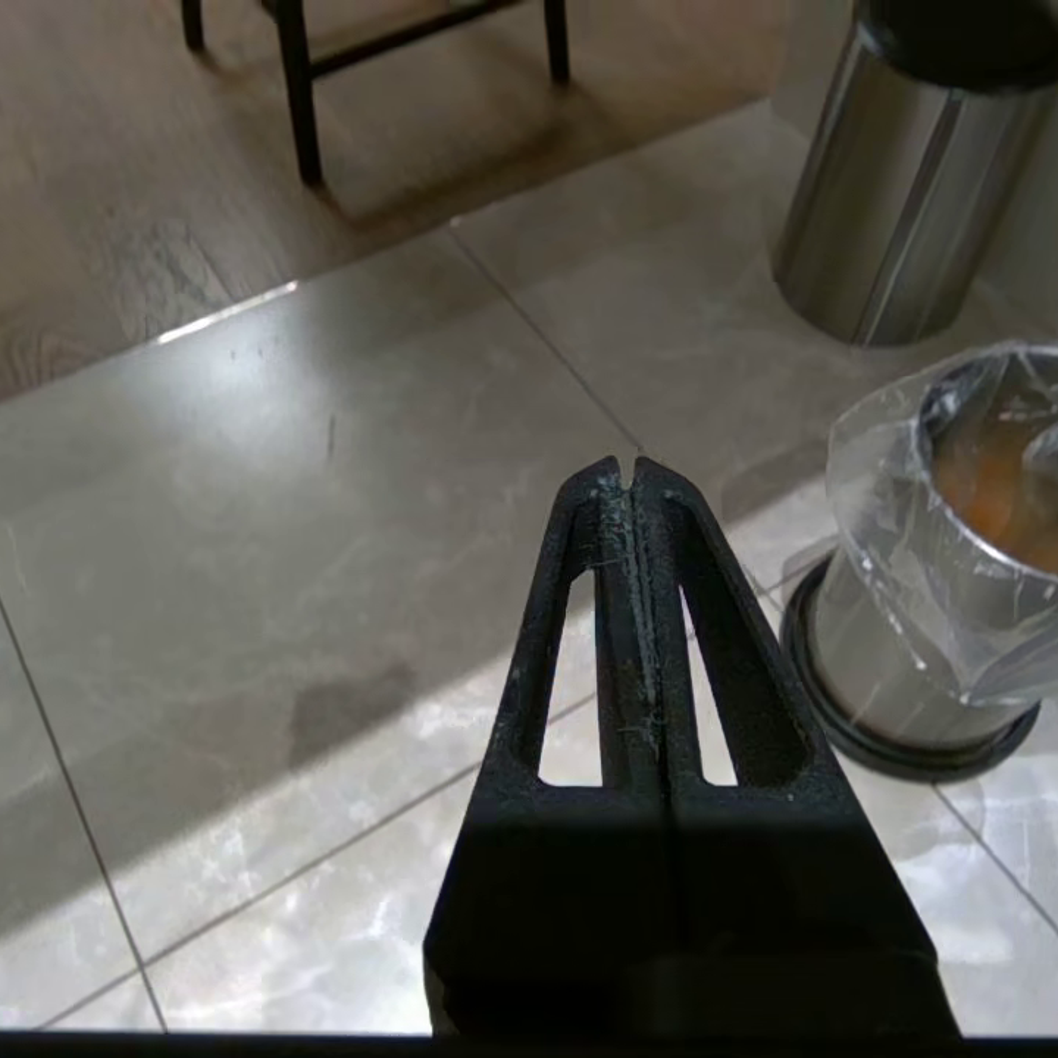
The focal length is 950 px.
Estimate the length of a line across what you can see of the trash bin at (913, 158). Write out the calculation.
Actual size ≈ 19.6 cm
Edge pixels: (822, 116), (1002, 200)
Apparent size = √((1002 − 822)² + (200 − 116)²) = 199 px
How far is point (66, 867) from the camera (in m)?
0.754
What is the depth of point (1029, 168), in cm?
101.9
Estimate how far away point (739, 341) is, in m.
1.093
